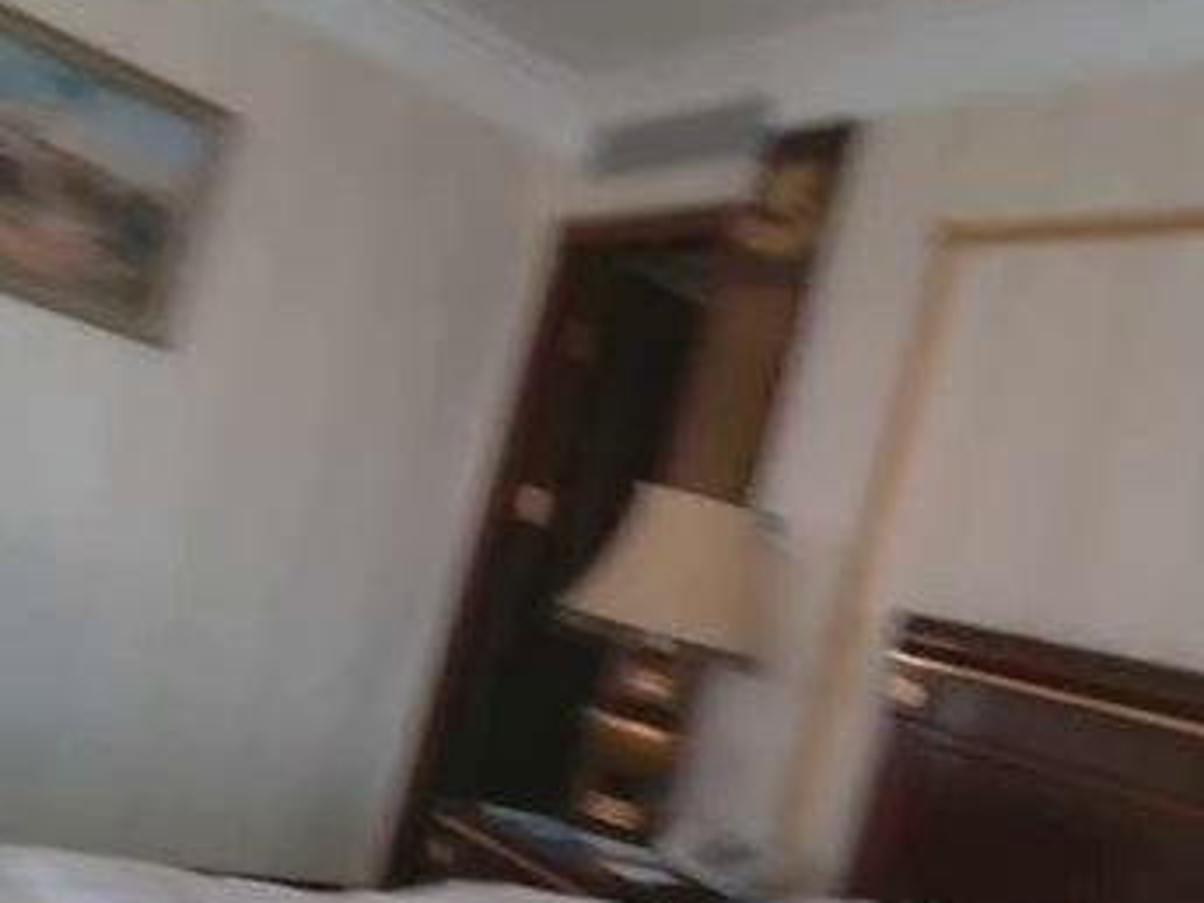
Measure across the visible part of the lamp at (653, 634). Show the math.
True size ≈ 64.9 cm
Edges: (581, 758), (730, 504)
Apparent size = sqrt((730 - 581)^2 + (758 - 504)^2) = 294 px
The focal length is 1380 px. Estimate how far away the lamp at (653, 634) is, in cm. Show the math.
Distance from the camera = focal length * true size / apparent size = 1380 * 64.9 / 294 = 304.6 cm
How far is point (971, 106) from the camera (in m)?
2.91
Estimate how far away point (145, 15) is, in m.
3.31
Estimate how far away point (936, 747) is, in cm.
262.0
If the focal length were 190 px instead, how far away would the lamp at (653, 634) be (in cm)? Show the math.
Distance from the camera = focal length * true size / apparent size = 190 * 64.9 / 294 = 41.9 cm
